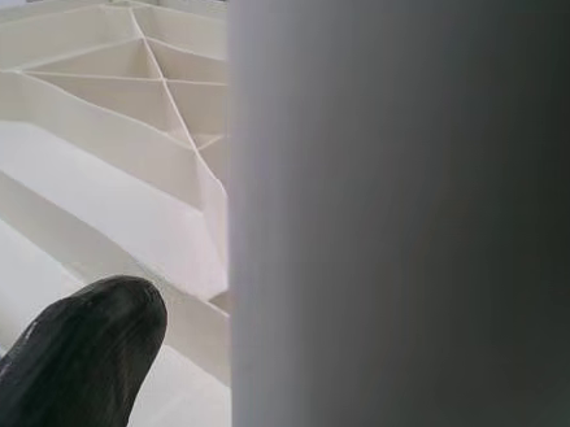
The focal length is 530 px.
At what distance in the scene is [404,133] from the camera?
6.1cm

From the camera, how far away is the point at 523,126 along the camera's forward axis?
6.1 cm

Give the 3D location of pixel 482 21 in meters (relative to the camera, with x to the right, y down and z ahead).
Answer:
(0.019, -0.019, 0.052)

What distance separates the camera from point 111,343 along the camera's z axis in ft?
0.23

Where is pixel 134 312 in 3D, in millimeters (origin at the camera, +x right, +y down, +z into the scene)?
(-23, 15, 80)

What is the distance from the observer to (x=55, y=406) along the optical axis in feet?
0.19

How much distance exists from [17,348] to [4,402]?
1.7 centimetres

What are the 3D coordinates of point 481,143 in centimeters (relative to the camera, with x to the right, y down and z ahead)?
(2.3, -0.8, 6.2)

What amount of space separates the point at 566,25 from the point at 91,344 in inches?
2.56

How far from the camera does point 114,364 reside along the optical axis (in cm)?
7.1

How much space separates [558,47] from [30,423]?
2.66 inches

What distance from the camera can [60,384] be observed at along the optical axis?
61mm

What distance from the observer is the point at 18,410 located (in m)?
0.06

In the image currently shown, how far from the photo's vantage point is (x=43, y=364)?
6.3 cm

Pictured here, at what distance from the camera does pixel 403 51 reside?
2.30 inches
